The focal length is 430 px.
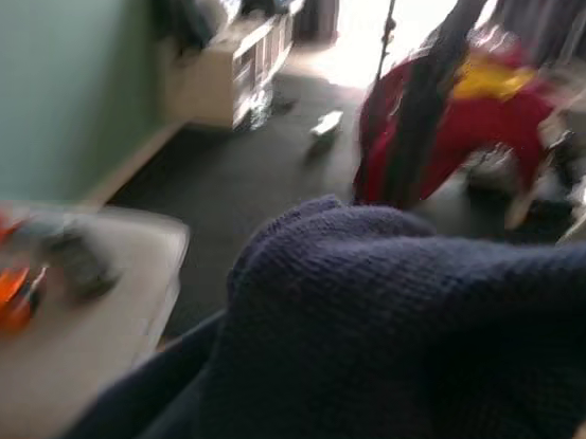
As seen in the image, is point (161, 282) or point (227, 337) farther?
point (161, 282)

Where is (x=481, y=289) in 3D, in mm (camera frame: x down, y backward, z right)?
(11, -68, 30)

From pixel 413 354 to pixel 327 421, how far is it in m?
0.02

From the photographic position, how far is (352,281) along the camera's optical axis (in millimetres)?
76

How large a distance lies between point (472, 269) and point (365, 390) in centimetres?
2.7

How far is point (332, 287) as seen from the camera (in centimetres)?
7.6

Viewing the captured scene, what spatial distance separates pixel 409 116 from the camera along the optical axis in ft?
0.94

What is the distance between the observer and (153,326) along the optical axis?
809 millimetres

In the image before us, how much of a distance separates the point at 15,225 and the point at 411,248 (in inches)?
39.95

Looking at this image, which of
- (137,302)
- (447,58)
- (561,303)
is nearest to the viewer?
(561,303)

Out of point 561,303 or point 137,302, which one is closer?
point 561,303

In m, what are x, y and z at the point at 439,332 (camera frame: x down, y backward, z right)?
(0.018, -0.069, 0.024)

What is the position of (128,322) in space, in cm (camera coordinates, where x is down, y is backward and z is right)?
(17.9, -75.9, -28.6)

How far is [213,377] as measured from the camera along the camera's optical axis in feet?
0.28

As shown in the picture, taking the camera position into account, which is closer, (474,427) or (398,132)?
(474,427)

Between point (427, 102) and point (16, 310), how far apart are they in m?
0.71

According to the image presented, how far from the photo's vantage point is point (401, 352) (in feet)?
0.23

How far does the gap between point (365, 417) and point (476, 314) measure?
0.081 feet

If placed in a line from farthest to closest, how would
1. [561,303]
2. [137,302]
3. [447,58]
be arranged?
[137,302] → [447,58] → [561,303]

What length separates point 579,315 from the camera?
0.218 feet

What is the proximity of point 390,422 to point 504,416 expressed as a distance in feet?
0.06

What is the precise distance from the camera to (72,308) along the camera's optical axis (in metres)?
0.76

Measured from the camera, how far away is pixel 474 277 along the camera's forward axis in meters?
0.07
